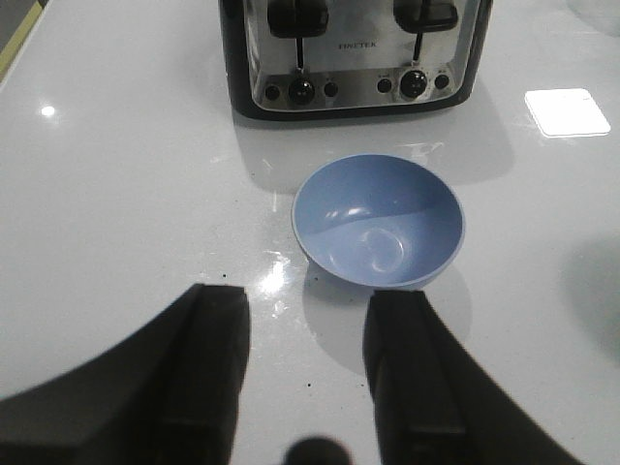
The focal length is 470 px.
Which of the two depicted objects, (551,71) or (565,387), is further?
(551,71)

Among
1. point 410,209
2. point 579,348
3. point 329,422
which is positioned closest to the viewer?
point 329,422

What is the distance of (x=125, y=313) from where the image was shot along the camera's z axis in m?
0.383

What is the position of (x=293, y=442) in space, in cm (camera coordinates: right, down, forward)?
(-1.2, 15.6, 32.3)

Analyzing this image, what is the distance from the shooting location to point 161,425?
7.7cm

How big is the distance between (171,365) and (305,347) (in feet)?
0.950

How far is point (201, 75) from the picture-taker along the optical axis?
1.924 feet

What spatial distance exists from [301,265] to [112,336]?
0.159 m

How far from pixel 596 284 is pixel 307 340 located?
241mm

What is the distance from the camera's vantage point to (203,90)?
1.859ft

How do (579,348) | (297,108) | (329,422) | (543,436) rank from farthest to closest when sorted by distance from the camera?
(297,108), (579,348), (329,422), (543,436)

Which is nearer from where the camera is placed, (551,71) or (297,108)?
(297,108)

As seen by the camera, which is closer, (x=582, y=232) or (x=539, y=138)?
(x=582, y=232)

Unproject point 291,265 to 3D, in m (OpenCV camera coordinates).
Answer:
(-0.017, 0.048, 0.410)

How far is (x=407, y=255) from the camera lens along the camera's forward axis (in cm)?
40.6

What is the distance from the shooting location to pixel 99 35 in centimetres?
64.6

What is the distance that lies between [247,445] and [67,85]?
0.469 meters

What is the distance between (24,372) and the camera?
0.354 meters

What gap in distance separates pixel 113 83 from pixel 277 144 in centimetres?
22.9

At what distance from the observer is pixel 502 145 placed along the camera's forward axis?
19.62 inches

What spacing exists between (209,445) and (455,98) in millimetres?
486

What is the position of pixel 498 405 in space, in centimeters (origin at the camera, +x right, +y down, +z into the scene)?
(3.0, 3.1, 7.7)

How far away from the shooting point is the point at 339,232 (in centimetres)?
42.2
